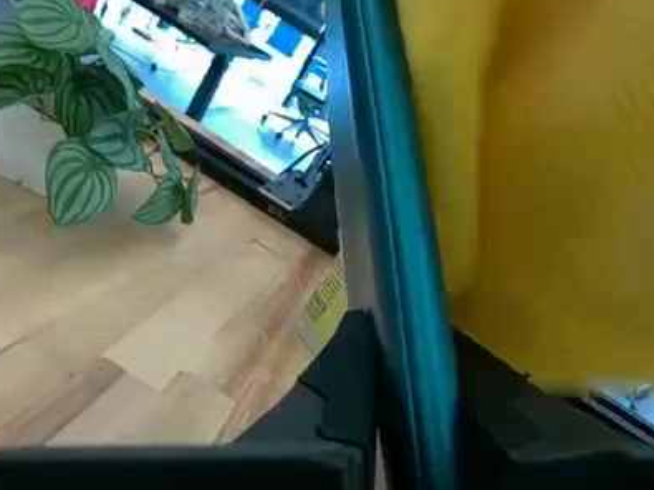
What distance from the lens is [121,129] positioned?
42.1 cm

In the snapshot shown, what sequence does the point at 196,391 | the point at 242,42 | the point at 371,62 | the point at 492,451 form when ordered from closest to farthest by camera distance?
the point at 492,451 < the point at 371,62 < the point at 196,391 < the point at 242,42

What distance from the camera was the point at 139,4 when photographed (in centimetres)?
201.3

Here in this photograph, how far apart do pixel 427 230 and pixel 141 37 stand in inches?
150.15

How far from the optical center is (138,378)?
0.340 m

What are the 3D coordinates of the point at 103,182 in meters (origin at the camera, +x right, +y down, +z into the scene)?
(-0.162, -0.045, 0.396)

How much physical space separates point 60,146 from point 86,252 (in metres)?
0.089

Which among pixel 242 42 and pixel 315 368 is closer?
pixel 315 368

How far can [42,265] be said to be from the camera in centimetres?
38.2

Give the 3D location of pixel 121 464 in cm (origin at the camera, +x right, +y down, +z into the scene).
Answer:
(-1.4, 1.5, 3.6)

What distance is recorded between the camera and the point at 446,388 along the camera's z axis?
0.241 feet

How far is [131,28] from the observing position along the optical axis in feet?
11.365

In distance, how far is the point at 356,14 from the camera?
0.323 ft

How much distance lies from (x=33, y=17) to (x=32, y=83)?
51 millimetres

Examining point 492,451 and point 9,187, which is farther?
point 9,187

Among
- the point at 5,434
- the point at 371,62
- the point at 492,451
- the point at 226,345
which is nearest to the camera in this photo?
the point at 492,451

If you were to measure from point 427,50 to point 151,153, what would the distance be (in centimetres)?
40.8

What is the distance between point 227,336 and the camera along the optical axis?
0.426 metres

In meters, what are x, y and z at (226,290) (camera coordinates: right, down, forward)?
(-0.089, 0.041, 0.483)

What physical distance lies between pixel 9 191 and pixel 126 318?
0.157 metres

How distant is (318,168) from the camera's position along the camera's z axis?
74.6 cm

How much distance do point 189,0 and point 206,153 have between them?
156.9 cm

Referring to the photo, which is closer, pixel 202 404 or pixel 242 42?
pixel 202 404
